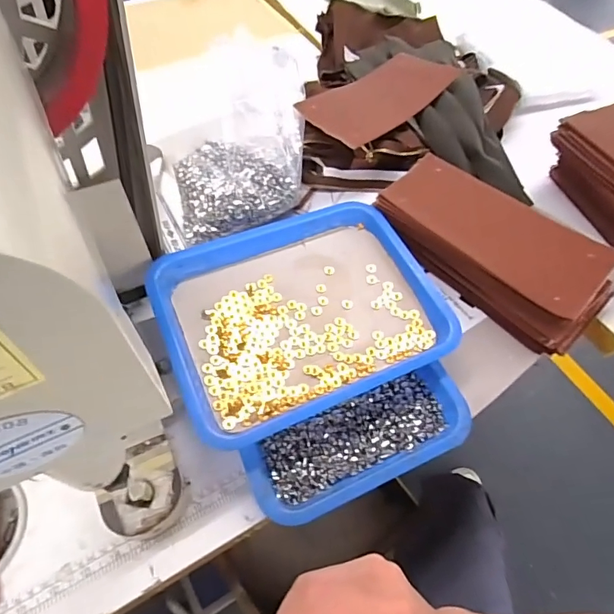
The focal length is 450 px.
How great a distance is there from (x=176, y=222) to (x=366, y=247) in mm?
246

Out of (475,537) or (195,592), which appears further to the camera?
(195,592)

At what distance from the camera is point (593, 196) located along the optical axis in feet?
1.841

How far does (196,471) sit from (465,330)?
0.334m

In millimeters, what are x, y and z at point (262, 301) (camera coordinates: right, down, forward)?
(-48, -6, 489)

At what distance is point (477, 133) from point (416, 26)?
0.307 m

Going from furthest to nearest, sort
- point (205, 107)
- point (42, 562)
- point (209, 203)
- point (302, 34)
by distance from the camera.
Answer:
point (302, 34)
point (205, 107)
point (209, 203)
point (42, 562)

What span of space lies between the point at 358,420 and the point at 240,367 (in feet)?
0.431

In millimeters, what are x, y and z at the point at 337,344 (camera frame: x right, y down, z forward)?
(32, 39, 469)

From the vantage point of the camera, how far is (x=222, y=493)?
419mm

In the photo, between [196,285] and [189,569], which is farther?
[196,285]

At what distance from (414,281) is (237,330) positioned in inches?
7.84

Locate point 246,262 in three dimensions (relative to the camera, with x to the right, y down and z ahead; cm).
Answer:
(-7.0, -5.2, 51.7)

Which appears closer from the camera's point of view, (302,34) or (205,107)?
(205,107)

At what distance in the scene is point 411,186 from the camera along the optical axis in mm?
557

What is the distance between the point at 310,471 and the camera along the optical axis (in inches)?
16.66

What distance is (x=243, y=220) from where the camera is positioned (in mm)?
555

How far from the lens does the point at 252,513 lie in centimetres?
41.0

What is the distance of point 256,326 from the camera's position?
0.473 m

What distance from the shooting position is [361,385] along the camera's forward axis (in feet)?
1.445

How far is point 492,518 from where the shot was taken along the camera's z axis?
24.72 inches

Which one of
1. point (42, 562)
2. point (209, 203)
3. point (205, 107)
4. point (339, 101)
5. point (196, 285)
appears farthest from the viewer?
point (205, 107)

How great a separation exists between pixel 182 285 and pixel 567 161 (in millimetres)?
515
